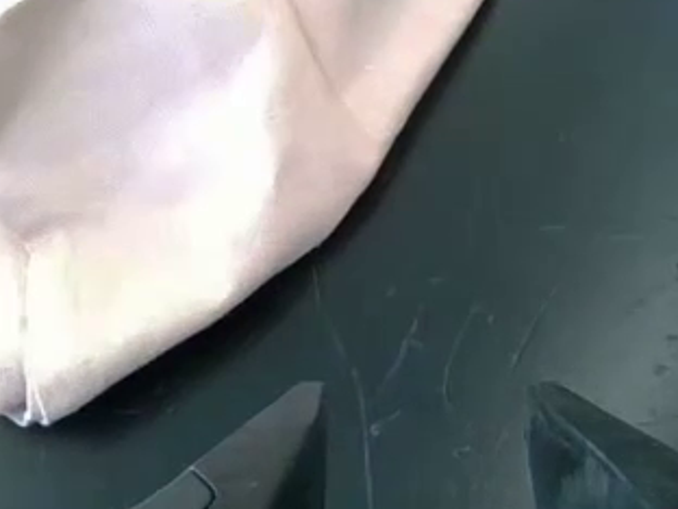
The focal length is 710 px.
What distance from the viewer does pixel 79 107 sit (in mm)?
207

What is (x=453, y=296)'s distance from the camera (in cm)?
20.8

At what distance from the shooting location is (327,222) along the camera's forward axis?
0.215 metres

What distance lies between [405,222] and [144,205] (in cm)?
7.9

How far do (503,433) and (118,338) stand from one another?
4.33 inches

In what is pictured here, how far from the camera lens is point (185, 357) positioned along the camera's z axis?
0.211m

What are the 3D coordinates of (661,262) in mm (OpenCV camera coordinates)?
(96, 2, 204)

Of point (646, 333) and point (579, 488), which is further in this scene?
point (646, 333)

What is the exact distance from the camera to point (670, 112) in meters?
0.231

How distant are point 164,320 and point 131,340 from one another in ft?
0.034

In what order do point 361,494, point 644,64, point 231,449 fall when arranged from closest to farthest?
point 231,449 < point 361,494 < point 644,64

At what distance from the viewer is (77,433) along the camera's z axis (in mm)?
204

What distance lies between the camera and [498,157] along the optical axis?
231 millimetres

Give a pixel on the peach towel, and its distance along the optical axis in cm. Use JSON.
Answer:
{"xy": [192, 138], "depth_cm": 20.9}

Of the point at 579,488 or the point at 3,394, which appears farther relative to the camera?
the point at 3,394

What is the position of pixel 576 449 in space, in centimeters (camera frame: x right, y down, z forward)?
(2.8, 2.3, 8.1)

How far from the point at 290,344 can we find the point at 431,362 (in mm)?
42

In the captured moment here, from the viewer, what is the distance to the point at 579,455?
0.266 feet
